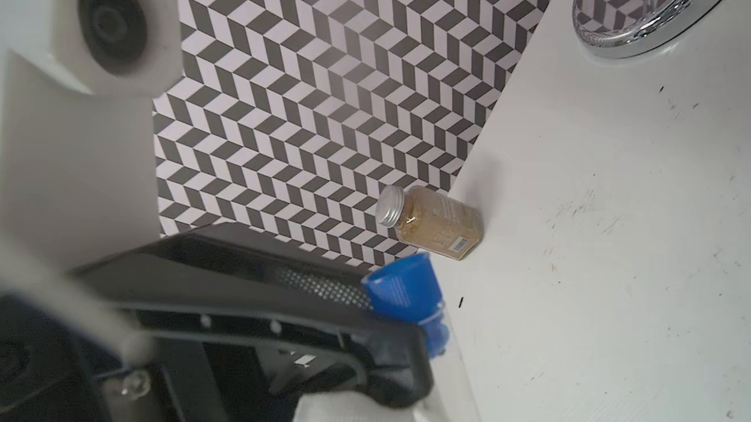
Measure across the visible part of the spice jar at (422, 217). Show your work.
Physical size ~ 11.8 cm
Opposite edges: (377, 202), (481, 238)
Size in the image = sqrt((481 - 377)**2 + (238 - 202)**2) = 110 px
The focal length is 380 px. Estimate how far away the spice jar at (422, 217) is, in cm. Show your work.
Distance = focal length * physical size / size in the image = 380 * 11.8 / 110 = 40.8 cm
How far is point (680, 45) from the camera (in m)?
0.28
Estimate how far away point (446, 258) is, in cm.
46.1
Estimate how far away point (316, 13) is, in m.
0.43
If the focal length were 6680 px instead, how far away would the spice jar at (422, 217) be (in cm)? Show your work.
Distance = focal length * physical size / size in the image = 6680 * 11.8 / 110 = 716.6 cm
